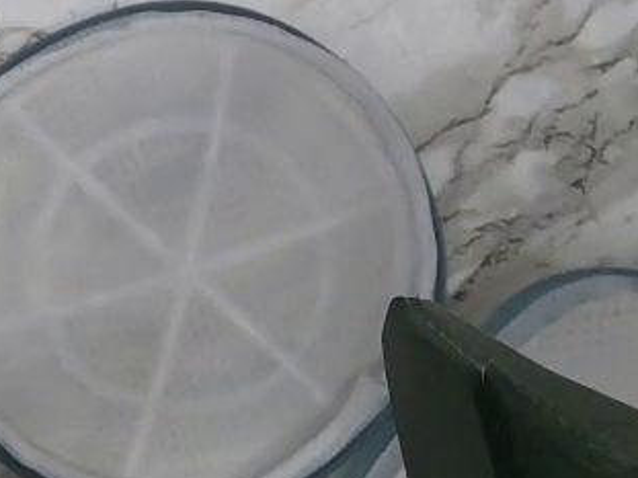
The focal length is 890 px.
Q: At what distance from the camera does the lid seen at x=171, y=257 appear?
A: About 10.9 inches
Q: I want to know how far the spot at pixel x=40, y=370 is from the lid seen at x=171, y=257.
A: About 2.1 inches
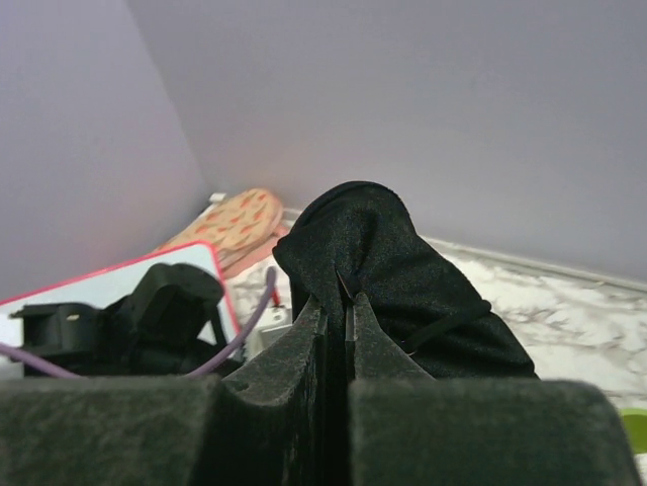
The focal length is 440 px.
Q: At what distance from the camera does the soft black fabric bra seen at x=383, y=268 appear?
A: About 6.1 inches
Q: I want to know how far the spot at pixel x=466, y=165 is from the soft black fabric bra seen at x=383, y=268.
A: About 25.0 inches
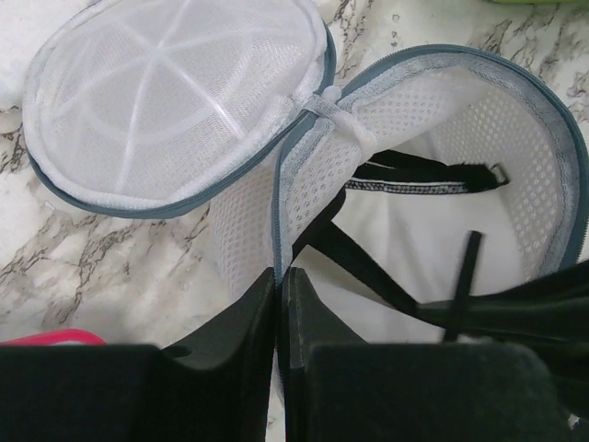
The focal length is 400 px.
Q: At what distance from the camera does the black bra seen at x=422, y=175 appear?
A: About 7.3 inches
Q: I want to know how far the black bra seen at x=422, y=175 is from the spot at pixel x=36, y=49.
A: About 8.9 inches
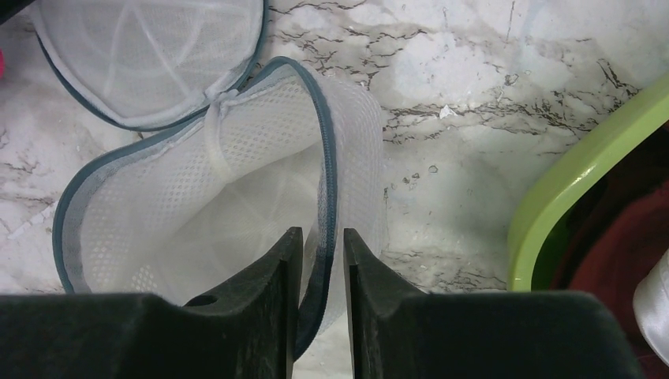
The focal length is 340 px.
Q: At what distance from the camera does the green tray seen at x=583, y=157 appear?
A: About 6.1 inches
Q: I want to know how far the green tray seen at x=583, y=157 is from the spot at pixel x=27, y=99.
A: About 14.0 inches
